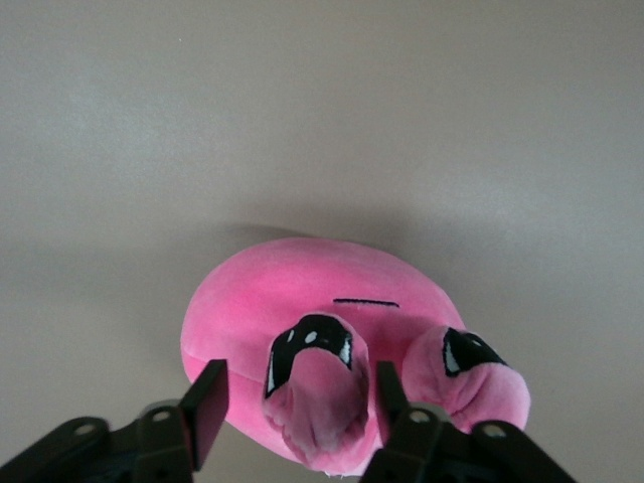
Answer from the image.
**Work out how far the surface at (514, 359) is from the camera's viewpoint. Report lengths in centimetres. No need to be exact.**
Maybe 36cm.

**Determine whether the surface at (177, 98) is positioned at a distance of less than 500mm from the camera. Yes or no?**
Yes

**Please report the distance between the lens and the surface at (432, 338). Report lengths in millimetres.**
Around 176mm.

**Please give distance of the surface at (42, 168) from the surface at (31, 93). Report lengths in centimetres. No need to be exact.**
It's about 5cm.

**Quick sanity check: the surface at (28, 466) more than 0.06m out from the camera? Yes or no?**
Yes

